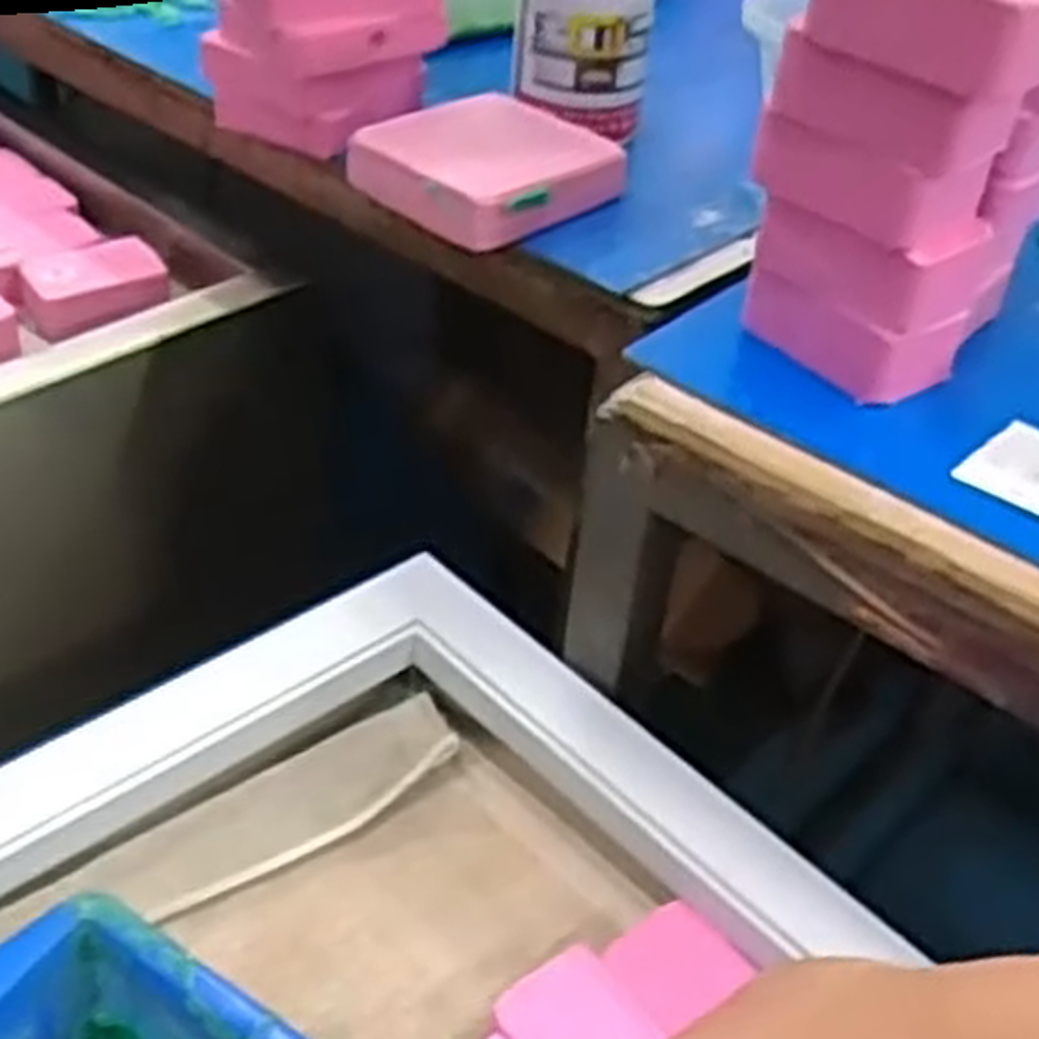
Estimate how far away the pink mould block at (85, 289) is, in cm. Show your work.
Edges: (19, 306), (168, 269)
Physical size ≈ 8.5 cm
Apparent size = √((168 - 19)² + (306 - 269)²) = 154 px
Focal length ≈ 1350 px
Depth = focal length · physical size / apparent size = 1350 · 8.5 / 154 = 74.5 cm
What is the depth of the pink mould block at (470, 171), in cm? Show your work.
Edges: (376, 202), (605, 137)
Physical size ≈ 10.6 cm
Apparent size = √((605 - 376)² + (202 - 137)²) = 238 px
Depth = focal length · physical size / apparent size = 1350 · 10.6 / 238 = 60.1 cm
